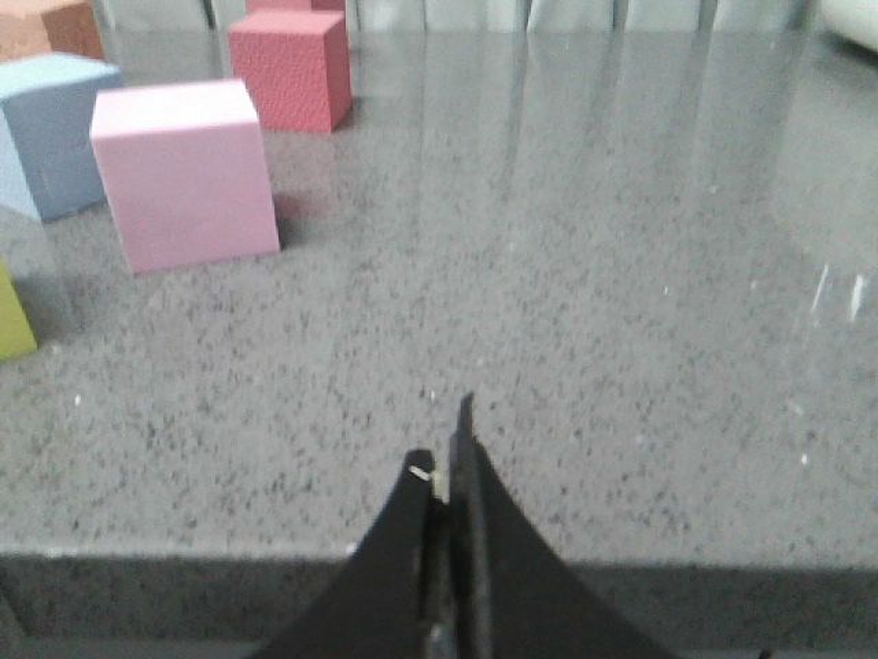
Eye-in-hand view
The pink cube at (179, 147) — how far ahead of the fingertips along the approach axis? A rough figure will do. 17cm
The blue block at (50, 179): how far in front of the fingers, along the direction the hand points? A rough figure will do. 23cm
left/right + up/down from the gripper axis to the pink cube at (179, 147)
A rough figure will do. left by 10cm, up by 4cm
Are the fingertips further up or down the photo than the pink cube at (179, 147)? down
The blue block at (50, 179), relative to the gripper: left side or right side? left
